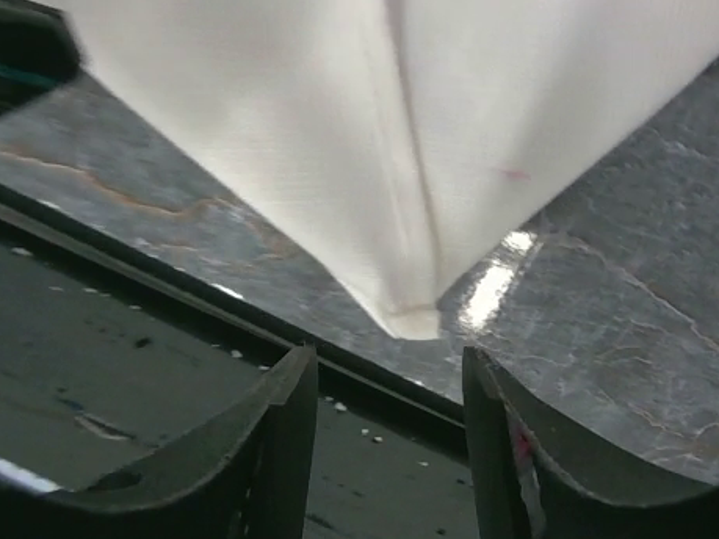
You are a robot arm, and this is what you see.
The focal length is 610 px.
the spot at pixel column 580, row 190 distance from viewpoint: 7 inches
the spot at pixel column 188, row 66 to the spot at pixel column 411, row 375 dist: 5 inches
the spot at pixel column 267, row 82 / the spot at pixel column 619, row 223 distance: 4 inches
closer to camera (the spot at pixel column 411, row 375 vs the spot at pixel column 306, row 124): the spot at pixel column 306, row 124
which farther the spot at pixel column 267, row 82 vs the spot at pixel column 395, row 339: the spot at pixel column 395, row 339
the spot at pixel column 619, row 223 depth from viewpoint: 7 inches
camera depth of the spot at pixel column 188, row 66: 7 inches
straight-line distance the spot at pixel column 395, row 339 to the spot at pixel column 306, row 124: 3 inches
